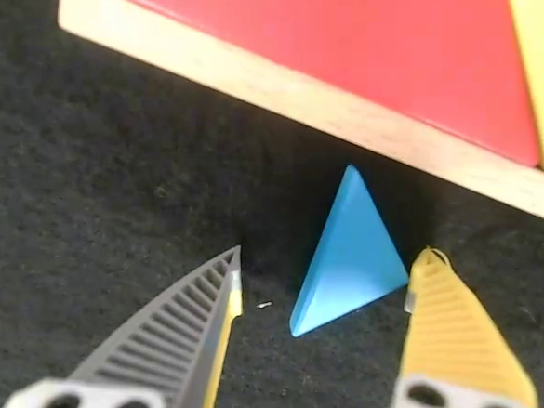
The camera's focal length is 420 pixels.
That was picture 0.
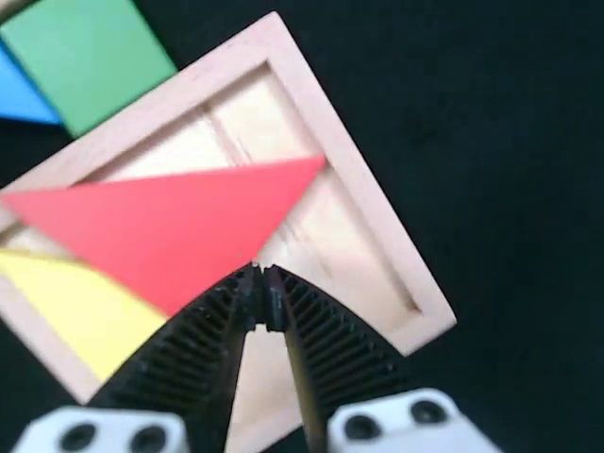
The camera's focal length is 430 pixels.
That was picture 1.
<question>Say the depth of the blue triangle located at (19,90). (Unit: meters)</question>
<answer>0.124 metres.</answer>
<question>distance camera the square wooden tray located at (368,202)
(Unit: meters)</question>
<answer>Maybe 0.145 metres.</answer>
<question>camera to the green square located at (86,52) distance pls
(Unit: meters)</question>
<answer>About 0.123 metres.</answer>
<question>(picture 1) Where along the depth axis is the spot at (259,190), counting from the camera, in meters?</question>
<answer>Close to 0.141 metres.</answer>
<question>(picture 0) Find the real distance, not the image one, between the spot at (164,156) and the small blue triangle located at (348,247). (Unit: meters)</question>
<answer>It comes to 0.053 metres.</answer>
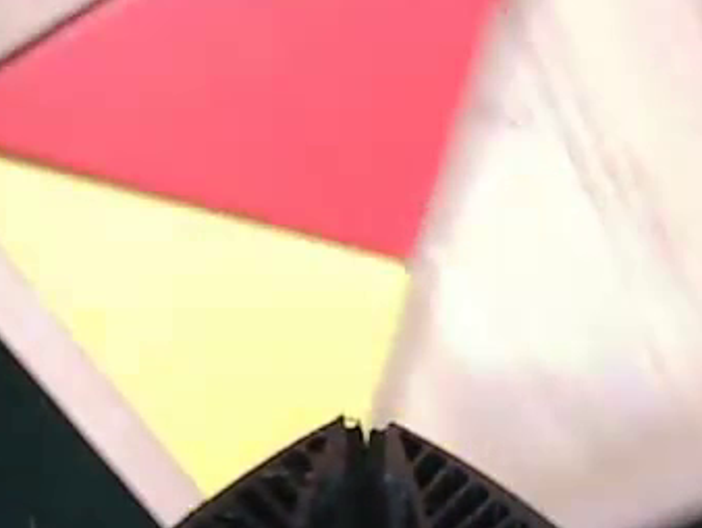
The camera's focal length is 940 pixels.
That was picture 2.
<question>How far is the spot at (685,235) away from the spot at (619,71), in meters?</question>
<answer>Just about 0.026 metres.</answer>
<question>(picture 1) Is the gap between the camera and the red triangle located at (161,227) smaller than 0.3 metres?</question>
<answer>Yep.</answer>
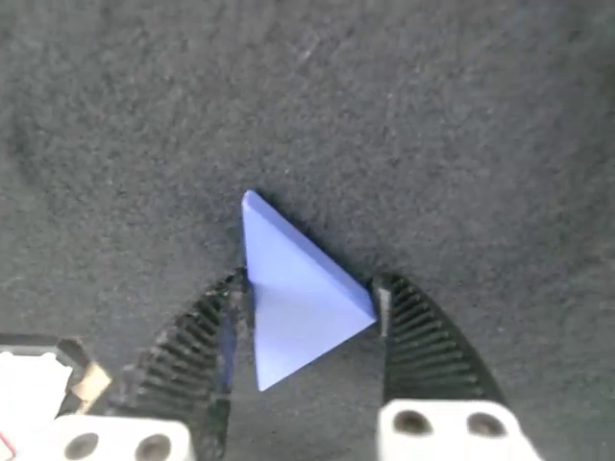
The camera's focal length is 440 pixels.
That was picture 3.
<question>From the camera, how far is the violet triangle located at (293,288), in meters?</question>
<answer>0.125 metres, roughly.</answer>
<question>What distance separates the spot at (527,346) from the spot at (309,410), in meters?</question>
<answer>0.078 metres</answer>
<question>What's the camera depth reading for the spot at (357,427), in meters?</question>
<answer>It's roughly 0.165 metres from the lens.</answer>
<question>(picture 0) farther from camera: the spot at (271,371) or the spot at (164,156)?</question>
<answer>The spot at (271,371) is further.</answer>
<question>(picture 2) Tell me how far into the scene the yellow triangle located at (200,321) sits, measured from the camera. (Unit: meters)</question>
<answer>0.144 metres, roughly.</answer>
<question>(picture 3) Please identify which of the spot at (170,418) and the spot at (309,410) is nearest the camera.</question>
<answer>Closer: the spot at (170,418)</answer>
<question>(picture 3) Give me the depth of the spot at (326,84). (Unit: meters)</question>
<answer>Its depth is about 0.096 metres.</answer>
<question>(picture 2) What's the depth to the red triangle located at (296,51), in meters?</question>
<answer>It's about 0.126 metres away.</answer>
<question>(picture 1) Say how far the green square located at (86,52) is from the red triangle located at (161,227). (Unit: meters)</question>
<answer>approx 0.055 metres</answer>
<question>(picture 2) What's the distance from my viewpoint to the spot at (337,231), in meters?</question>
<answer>Close to 0.136 metres.</answer>
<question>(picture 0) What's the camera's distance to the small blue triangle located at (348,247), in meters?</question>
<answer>It's 0.106 metres away.</answer>
